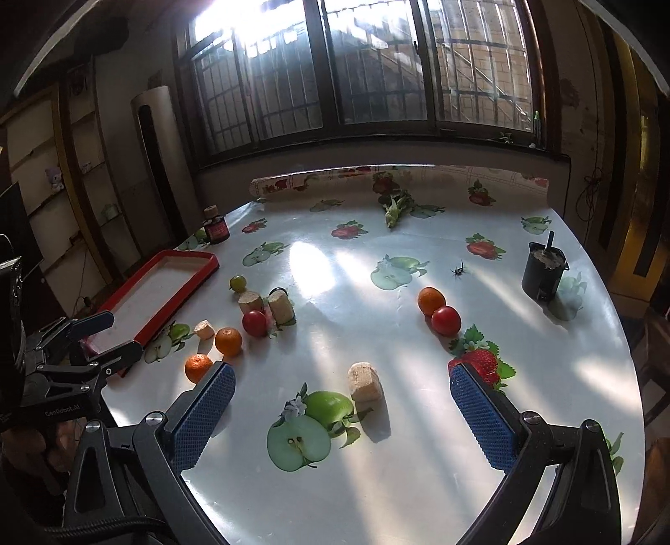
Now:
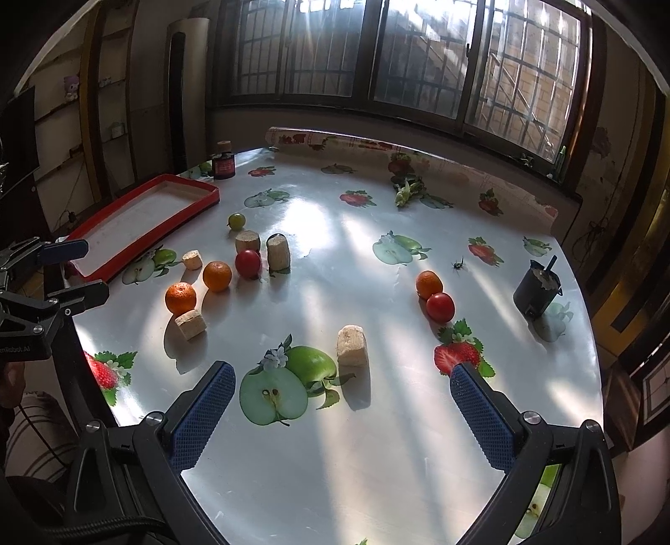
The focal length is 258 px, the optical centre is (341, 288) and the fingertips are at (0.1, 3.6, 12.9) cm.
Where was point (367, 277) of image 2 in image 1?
[370, 308]
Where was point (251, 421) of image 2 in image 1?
[281, 469]
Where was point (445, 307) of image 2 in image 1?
[450, 319]
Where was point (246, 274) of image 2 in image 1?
[255, 333]
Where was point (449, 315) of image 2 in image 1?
[456, 327]
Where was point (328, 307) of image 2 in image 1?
[336, 348]
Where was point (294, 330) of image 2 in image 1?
[308, 378]
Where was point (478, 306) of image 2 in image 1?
[487, 306]
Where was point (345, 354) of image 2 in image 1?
[357, 392]
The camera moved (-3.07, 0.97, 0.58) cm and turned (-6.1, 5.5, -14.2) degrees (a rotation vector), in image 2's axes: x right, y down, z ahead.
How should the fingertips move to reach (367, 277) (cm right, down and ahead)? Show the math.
Match in image 1: (370, 308)
Lens distortion: small
Without the rotation = (370, 308) rotated by (6.1, -5.5, 14.2) degrees = (343, 284)
Parallax in x = 343 - 367 = -24 px
Pixels from centre = 343 - 341 = 2 px
Depth = (focal length * move right - pixels from centre * move ahead) / parallax = (258 * (-3.07) - 2 * 0.58) / (-24) = (-792.06 - 1.16) / (-24) = -793.22 / (-24) = 33.1 cm
Right of the camera = (x - centre x) * depth / focal length = (367 - 341) * 33.1 / 258 = 3.3 cm
Down from the camera = (y - centre y) * depth / focal length = (277 - 288) * 33.1 / 258 = -1.4 cm
Offset = (right, down, depth) - fingertips = (3.3, -1.4, 33.1) - (0.1, 3.6, 12.9) = (3.2, -5.0, 20.2) cm
Is that point where the fingertips would close? no
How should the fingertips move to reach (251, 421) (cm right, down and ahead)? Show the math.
Match in image 1: (281, 469)
Lens distortion: too large to triangulate
Depth ~ 18.0 cm
Right of the camera ~ -7.3 cm
Down from the camera ~ 10.7 cm
Offset = (right, down, depth) - fingertips = (-7.3, 10.7, 18.0) - (0.1, 3.6, 12.9) = (-7.4, 7.1, 5.1) cm
Is that point where the fingertips would close? no
